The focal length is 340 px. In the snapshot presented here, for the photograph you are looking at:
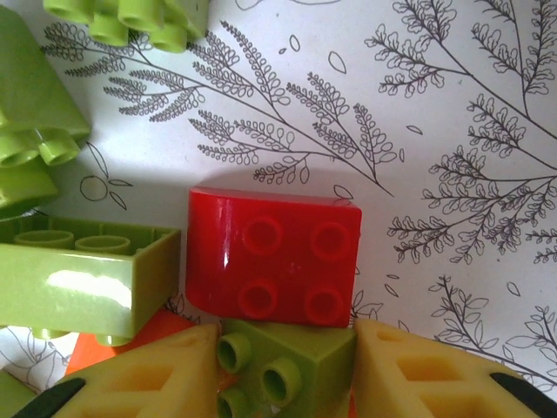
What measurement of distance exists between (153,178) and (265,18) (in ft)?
0.185

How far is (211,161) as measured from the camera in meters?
0.101

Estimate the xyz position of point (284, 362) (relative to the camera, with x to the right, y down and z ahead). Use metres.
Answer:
(0.001, 0.034, 0.075)

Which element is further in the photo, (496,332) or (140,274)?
(496,332)

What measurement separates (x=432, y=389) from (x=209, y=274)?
55 mm

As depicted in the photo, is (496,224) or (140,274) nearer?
(140,274)

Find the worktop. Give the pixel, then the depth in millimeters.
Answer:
[435, 131], 98 millimeters

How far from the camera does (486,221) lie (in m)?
0.101

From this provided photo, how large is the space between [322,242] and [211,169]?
42 mm

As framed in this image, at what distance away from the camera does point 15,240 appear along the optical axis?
83 mm

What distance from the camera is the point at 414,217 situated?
0.333 feet

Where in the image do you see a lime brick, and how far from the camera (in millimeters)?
(283, 370), 73 millimeters

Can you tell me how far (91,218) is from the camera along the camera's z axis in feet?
0.344

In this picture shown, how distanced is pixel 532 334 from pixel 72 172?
0.151m

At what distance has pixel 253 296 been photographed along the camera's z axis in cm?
8.3

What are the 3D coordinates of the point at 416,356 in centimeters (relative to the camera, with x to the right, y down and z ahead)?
(2.8, 3.1, 7.1)

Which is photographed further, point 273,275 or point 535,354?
point 535,354

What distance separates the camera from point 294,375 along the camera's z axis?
0.242ft

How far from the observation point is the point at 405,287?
10.5cm
